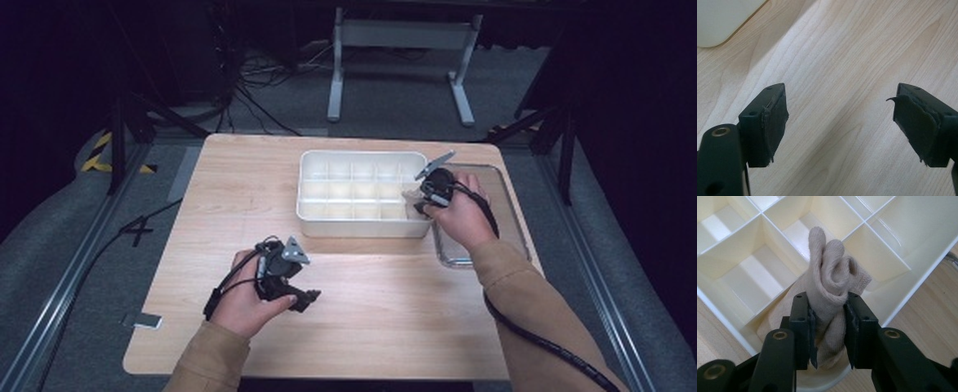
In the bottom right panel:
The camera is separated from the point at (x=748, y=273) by 164 mm.
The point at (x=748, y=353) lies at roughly 153 mm from the camera.
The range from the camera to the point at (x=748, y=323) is 149 mm.
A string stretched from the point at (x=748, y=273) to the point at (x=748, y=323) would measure 48 mm.
